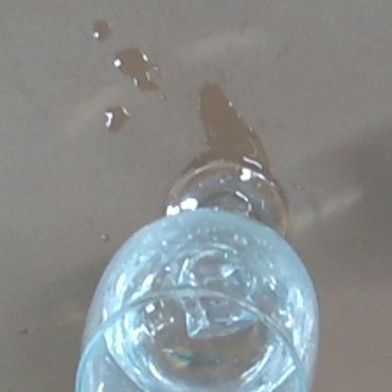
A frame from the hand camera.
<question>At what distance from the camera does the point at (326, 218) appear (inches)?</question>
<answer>14.6in.</answer>
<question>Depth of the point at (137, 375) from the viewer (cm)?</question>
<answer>19.5cm.</answer>
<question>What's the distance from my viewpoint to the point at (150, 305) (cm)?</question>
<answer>21.6cm.</answer>
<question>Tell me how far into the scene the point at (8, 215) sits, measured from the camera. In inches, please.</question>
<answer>15.4in.</answer>
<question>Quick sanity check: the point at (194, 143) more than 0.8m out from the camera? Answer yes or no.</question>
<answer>No.</answer>
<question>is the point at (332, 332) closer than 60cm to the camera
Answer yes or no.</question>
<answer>Yes.</answer>
